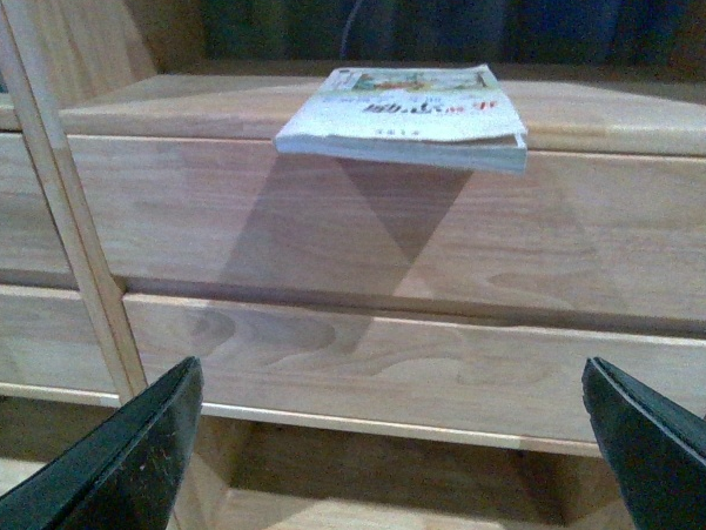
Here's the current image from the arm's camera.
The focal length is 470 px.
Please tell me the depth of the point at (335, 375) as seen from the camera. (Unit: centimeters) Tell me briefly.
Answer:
In this image, the depth of the point at (335, 375) is roughly 47.0 centimeters.
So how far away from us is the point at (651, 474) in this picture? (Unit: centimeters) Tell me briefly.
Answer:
Relative to the camera, the point at (651, 474) sits at a depth of 8.1 centimeters.
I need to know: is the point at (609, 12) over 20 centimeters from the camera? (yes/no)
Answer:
yes
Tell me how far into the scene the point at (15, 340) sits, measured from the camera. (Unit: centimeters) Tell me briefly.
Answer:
The point at (15, 340) has a depth from the camera of 50.8 centimeters.
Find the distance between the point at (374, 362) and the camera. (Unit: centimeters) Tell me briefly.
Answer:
From the viewpoint of this photo, the point at (374, 362) is 45.3 centimeters away.
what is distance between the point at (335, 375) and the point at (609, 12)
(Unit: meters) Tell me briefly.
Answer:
Straight-line distance, the point at (335, 375) to the point at (609, 12): 0.562 meters.
